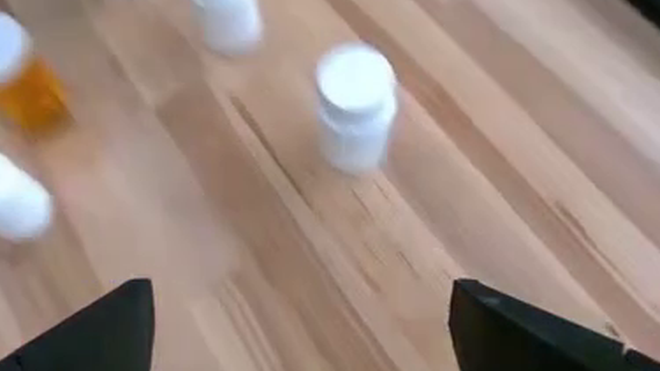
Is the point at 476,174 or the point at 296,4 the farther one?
the point at 296,4

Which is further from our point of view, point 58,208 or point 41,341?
point 58,208

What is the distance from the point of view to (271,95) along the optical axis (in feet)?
1.16

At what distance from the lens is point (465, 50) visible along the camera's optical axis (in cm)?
36.3

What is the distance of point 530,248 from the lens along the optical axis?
12.49 inches

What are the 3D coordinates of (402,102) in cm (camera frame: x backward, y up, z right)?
(-35.0, 4.9, 4.1)

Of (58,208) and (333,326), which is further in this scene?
(58,208)

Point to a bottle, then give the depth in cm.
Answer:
(354,101), 27.2 cm

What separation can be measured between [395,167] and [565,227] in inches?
3.74

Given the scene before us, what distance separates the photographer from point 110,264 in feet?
1.03

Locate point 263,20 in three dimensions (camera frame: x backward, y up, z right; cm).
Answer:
(-37.5, 10.8, -4.5)

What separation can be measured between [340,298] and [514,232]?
100 mm

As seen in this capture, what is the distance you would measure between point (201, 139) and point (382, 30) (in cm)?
13.3

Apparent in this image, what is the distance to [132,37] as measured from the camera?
1.220 ft

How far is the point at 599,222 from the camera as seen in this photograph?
32.2 cm

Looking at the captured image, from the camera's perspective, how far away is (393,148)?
1.114ft

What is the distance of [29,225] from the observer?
0.31 m

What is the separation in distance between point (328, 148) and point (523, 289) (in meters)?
0.13
